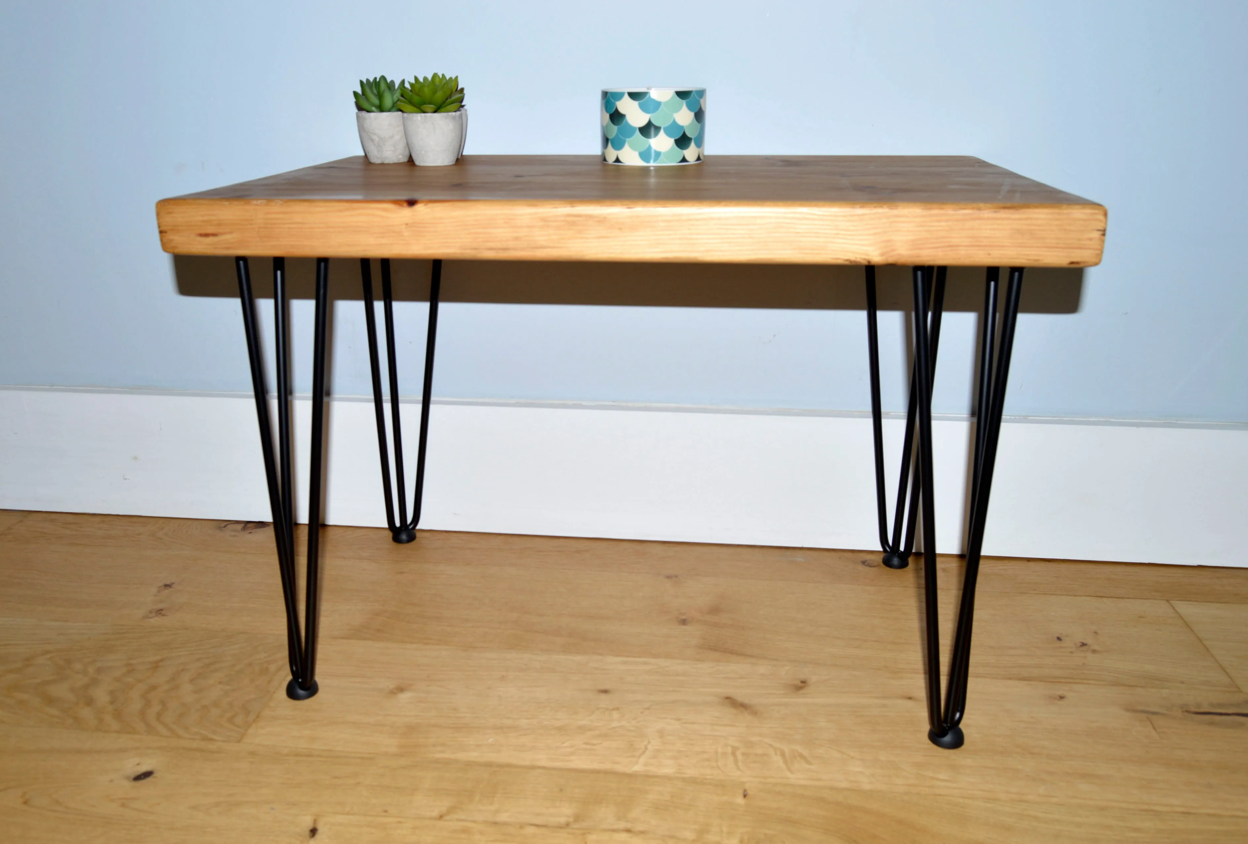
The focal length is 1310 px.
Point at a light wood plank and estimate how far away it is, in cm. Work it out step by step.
Pixel: (650, 216)
Opposite edges: (156, 209), (1100, 216)
Size in the image = sqrt((1100 - 156)**2 + (216 - 209)**2) = 944 px
Real size ~ 71.9 cm
Distance = focal length * real size / size in the image = 1310 * 71.9 / 944 = 99.8 cm
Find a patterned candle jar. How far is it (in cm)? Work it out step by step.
Pixel: (653, 125)
Opposite edges: (603, 126), (705, 124)
Size in the image = sqrt((705 - 603)**2 + (126 - 124)**2) = 102 px
Real size ~ 9.5 cm
Distance = focal length * real size / size in the image = 1310 * 9.5 / 102 = 122.0 cm
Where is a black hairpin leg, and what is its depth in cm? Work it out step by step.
Pixel: (924, 473)
Opposite edges: (942, 275), (942, 747)
Size in the image = 747 - 275 = 472 px
Real size ~ 38.3 cm
Distance = focal length * real size / size in the image = 1310 * 38.3 / 472 = 106.3 cm
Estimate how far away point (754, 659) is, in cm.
125.5
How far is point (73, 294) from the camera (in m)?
1.50
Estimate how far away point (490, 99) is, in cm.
136.3
